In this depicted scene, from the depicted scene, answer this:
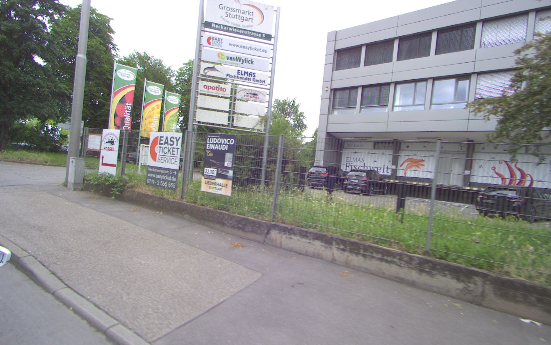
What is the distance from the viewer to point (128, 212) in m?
6.30

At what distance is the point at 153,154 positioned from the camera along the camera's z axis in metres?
7.04

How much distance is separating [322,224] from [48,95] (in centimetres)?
2166

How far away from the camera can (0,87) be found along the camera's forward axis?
19.3 meters

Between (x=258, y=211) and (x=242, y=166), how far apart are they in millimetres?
2566

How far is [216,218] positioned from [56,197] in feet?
15.1

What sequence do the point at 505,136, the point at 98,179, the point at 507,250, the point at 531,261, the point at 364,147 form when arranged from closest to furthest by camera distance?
the point at 531,261 → the point at 507,250 → the point at 505,136 → the point at 98,179 → the point at 364,147

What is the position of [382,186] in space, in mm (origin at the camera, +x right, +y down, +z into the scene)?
(1561, 83, 4160)

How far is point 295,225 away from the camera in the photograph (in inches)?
198

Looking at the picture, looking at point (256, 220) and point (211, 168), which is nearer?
point (256, 220)

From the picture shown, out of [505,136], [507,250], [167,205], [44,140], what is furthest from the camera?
[44,140]

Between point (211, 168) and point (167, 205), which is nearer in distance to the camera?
point (211, 168)

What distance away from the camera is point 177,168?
655 centimetres

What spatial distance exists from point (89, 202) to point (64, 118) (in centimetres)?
3454

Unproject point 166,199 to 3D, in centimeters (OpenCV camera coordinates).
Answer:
(-253, 41, 647)

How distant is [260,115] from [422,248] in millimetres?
5207

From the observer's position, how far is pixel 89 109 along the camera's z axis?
1199 inches

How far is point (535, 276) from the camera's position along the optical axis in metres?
3.49

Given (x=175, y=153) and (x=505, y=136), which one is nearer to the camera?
(x=505, y=136)

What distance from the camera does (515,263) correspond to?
12.6 ft

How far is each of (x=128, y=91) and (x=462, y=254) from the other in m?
24.8

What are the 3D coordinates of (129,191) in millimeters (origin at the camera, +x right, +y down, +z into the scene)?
(-3695, 262, 7097)

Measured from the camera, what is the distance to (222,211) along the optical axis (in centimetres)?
564
